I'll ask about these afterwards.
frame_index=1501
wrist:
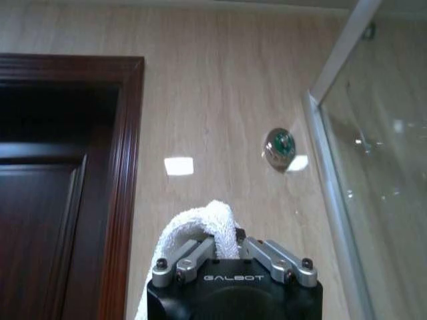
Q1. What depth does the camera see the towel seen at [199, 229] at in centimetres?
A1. 17.6 cm

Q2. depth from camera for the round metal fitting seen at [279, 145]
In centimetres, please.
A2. 55.1 cm

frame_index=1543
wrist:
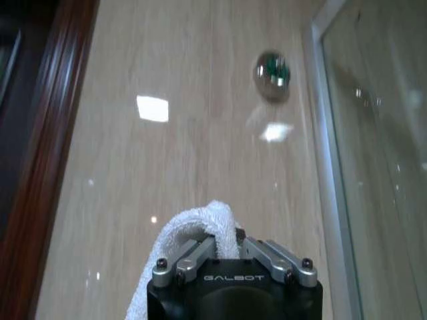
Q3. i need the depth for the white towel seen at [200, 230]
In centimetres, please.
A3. 18.2 cm

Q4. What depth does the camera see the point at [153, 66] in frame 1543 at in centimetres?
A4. 44.1 cm

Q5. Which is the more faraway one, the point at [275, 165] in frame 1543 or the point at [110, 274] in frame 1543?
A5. The point at [275, 165] in frame 1543

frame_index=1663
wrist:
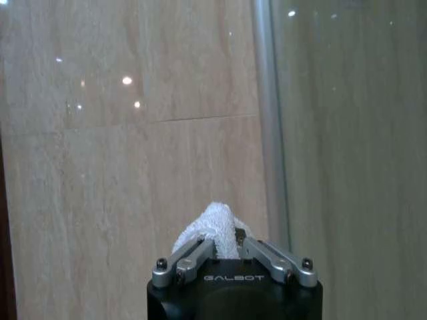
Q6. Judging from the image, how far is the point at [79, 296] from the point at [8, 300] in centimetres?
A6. 10.4 cm

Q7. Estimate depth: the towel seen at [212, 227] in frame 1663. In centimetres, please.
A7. 17.3 cm

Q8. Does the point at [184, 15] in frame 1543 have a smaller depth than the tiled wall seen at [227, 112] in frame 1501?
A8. Yes

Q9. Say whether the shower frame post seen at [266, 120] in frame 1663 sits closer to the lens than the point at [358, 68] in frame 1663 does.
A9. Yes

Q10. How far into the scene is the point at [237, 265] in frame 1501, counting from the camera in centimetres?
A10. 14.2 cm

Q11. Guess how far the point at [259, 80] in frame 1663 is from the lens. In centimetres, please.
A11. 51.3 cm

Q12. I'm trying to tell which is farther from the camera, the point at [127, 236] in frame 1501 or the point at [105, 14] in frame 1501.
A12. The point at [105, 14] in frame 1501

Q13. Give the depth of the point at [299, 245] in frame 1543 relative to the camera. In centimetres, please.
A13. 46.3 cm

